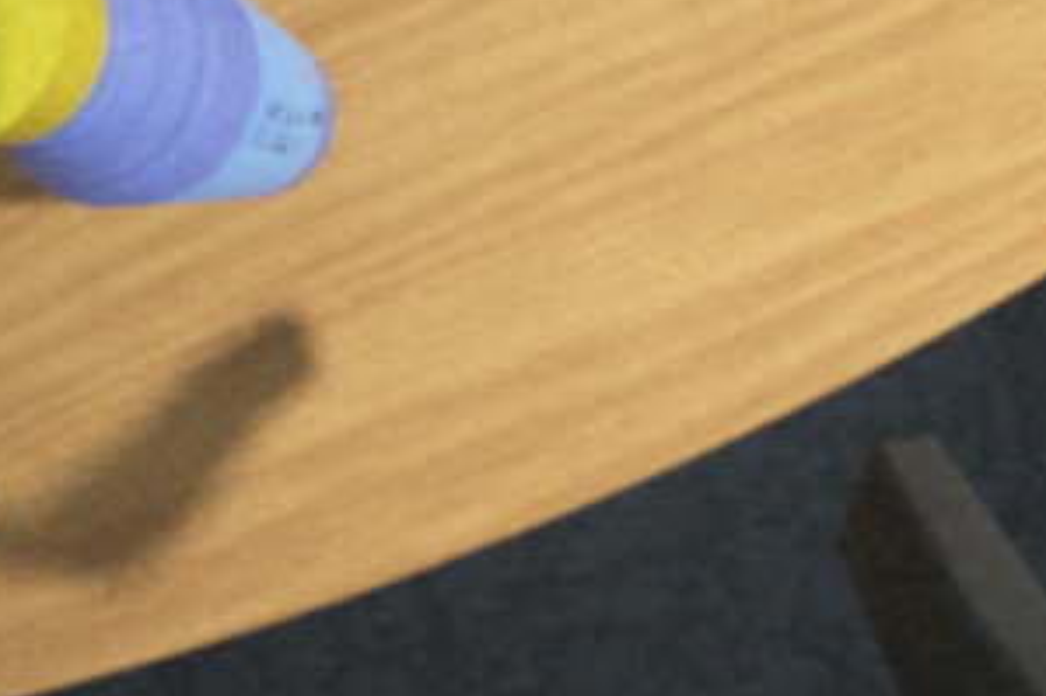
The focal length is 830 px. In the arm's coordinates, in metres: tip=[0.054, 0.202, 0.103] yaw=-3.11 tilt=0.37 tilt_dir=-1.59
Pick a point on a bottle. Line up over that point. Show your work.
Bottle: at (155, 89)
Spot straight below the gripper: (438, 305)
Offset right in the picture: about -0.039 m
Offset up in the picture: about 0.051 m
Picture right, in the arm's axes = (cos(yaw), sin(yaw)) = (cos(-3.11), sin(-3.11)) = (-1.000, -0.032)
Picture up, in the arm's axes = (-sin(yaw), cos(yaw)) = (0.032, -1.000)
Move = offset right * picture right + offset up * picture up = -0.039 * (-1.000, -0.032) + 0.051 * (0.032, -1.000) = (0.041, -0.050) m
Goal = tip + move = (0.054, 0.202) + (0.041, -0.050) = (0.095, 0.152) m
Distance to move = sqrt(0.041^2 + (-0.050)^2) = 0.065 m
Lined up to begin with (within 0.02 m)? 0.065 >= 0.02, so no
